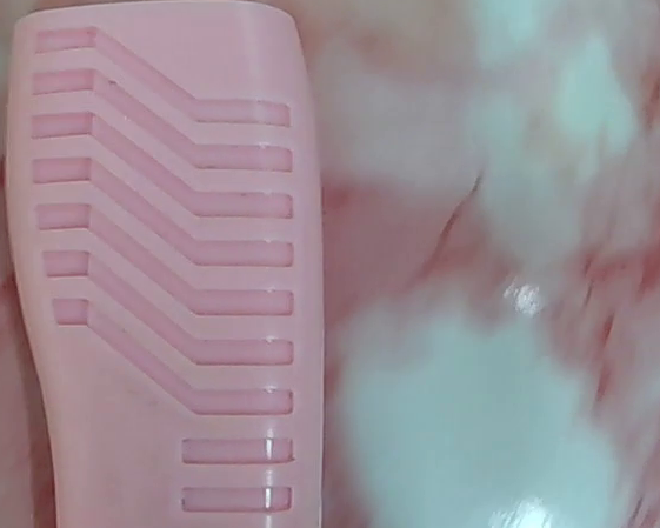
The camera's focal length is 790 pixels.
What's the range from the camera to the point at x=360, y=169? I need it in centimeters. A rough figure will do. about 10 centimeters
If I'm looking through this camera, how far away is the point at x=131, y=301? I need it in centimeters. A rough figure will do. about 8 centimeters
please estimate depth for the point at x=414, y=522
I need it in centimeters. A rough figure will do. about 10 centimeters
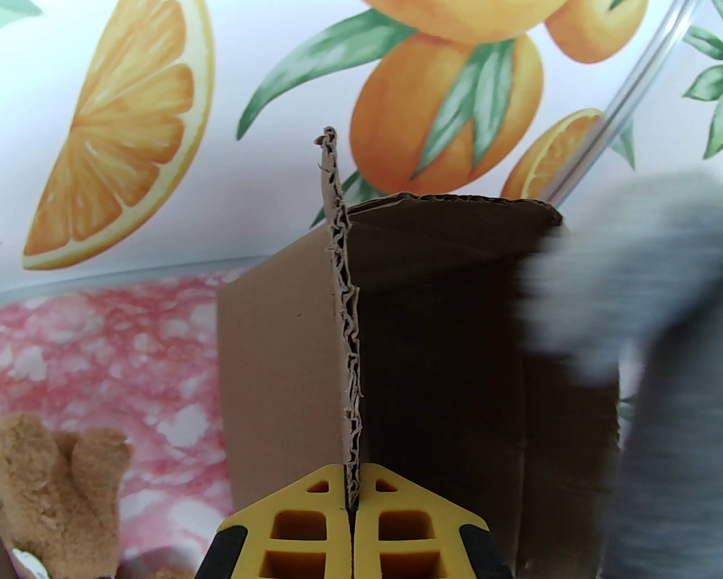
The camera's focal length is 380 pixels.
What's the range from the camera to the point at x=586, y=416? I need it in centimeters. A rough figure will do. about 17 centimeters
If I'm looking through this camera, how far away is the point at x=177, y=179? I need it in centimeters. A rough figure will do. about 33 centimeters
please estimate depth for the point at x=190, y=393
I need it in centimeters. A rough figure will do. about 34 centimeters
